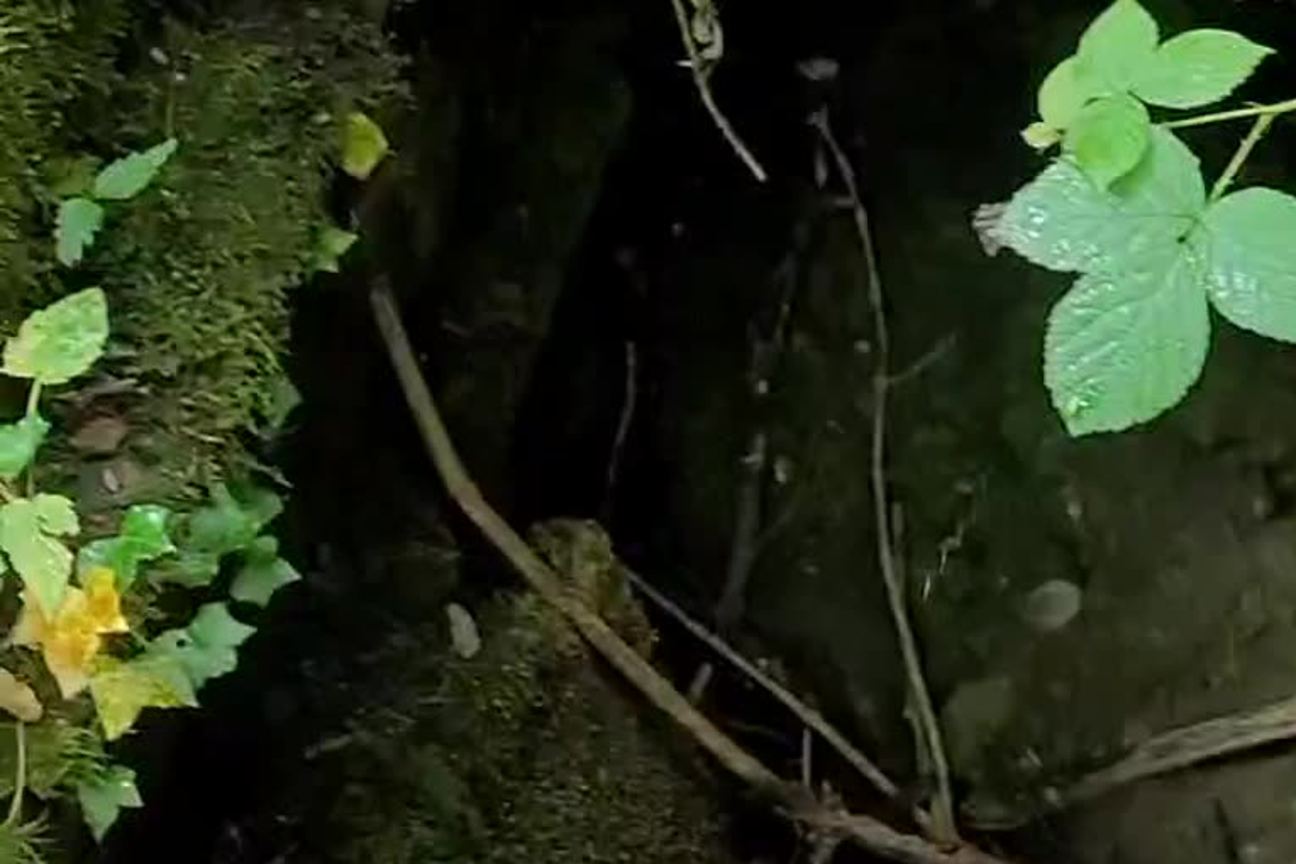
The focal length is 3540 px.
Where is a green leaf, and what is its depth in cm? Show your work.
Location: (1105, 216)
Opposite edges: (993, 239), (1205, 187)
Apparent span = √((1205 - 993)² + (239 - 187)²) = 218 px
Actual span ≈ 9.5 cm
Distance from the camera = focal length × actual span / apparent span = 3540 × 9.5 / 218 = 154.3 cm
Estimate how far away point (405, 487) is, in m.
1.977
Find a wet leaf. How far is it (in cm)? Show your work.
Location: (1129, 341)
Opposite edges: (1063, 424), (1198, 256)
Apparent span = √((1198 - 1063)² + (424 - 256)²) = 216 px
Actual span ≈ 9.3 cm
Distance from the camera = focal length × actual span / apparent span = 3540 × 9.3 / 216 = 152.4 cm
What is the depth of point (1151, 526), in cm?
235.7
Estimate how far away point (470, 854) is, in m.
1.906
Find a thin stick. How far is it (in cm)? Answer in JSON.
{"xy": [951, 856], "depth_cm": 224.0}
